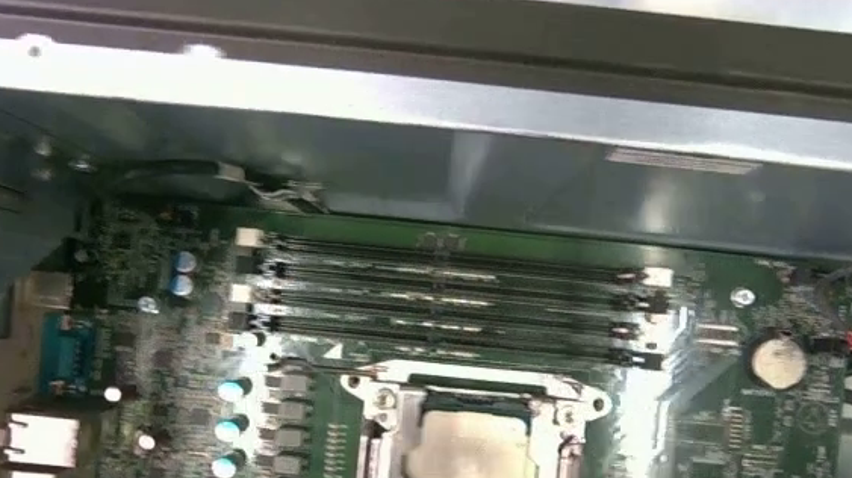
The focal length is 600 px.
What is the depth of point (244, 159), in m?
0.18
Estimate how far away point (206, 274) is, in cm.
23.4
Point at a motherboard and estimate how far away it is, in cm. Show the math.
Location: (273, 384)
Edges: (10, 424), (832, 474)
Span in the image = √((832 - 10)² + (474 - 424)²) = 824 px
Physical span ≈ 30.6 cm
Distance from the camera = focal length · physical span / span in the image = 600 · 30.6 / 824 = 22.3 cm
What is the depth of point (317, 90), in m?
0.08
